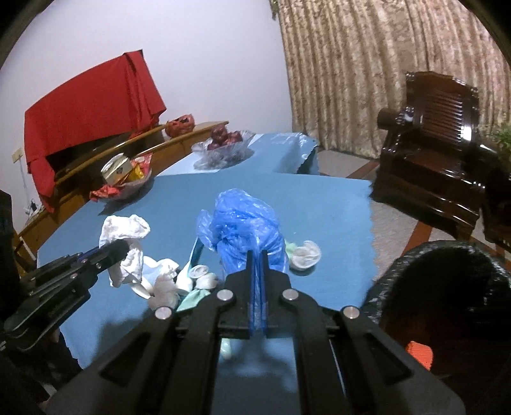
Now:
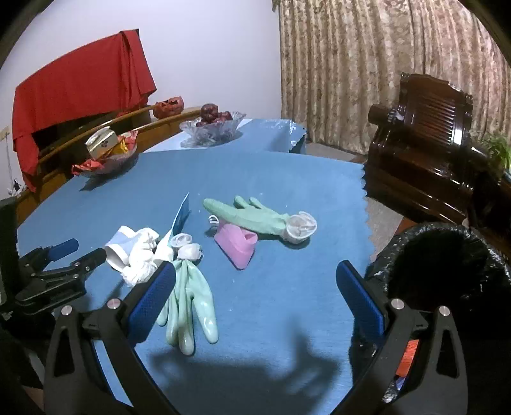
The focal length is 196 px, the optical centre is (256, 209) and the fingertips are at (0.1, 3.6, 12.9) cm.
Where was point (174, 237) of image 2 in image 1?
[192, 268]
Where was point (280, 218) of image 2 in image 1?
[288, 248]
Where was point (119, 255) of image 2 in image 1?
[143, 285]
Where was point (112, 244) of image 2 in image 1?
[137, 274]
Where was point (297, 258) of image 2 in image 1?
[303, 284]
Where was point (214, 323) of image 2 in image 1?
[228, 344]
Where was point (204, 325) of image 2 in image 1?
[221, 346]
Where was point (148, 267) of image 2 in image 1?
[171, 296]
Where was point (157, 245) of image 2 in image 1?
[177, 274]
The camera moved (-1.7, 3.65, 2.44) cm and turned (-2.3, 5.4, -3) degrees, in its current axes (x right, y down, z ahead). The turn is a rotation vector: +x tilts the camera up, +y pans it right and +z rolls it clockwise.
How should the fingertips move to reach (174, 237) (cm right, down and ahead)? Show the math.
In image 1: (192, 268)
Lens distortion: too large to triangulate
Depth ≈ 24.7 cm
Right of the camera ≈ -11.1 cm
Down from the camera ≈ 3.8 cm
From the fingertips = (right, down, depth) − fingertips = (-11.1, 3.8, 24.7) − (0.1, 3.6, 12.9) = (-11.2, 0.2, 11.8) cm
Between the fingers? no
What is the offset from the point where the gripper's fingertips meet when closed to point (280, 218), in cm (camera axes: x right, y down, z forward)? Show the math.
In image 1: (288, 248)
Lens distortion: small
With the camera's turn undone = (288, 248) rotated by (2.3, -5.4, 3) degrees = (267, 241)
Disparity in y = 241 − 218 = 23 px
Pixels from centre = 241 − 209 = 32 px
Depth = (focal length × move down − pixels from centre × move ahead) ÷ disparity = (196 × 3.65 − 32 × 2.44) ÷ 23 = (715.4 − 78.08) ÷ 23 = 637.32 ÷ 23 = 27.7 cm
Right of the camera = (x − centre x) × depth ÷ focal length = (280 − 256) × 27.7 ÷ 196 = 3.4 cm
Down from the camera = (y − centre y) × depth ÷ focal length = (218 − 209) × 27.7 ÷ 196 = 1.3 cm
From the fingertips = (right, down, depth) − fingertips = (3.4, 1.3, 27.7) − (0.1, 3.6, 12.9) = (3.3, -2.3, 14.8) cm
Between the fingers? no
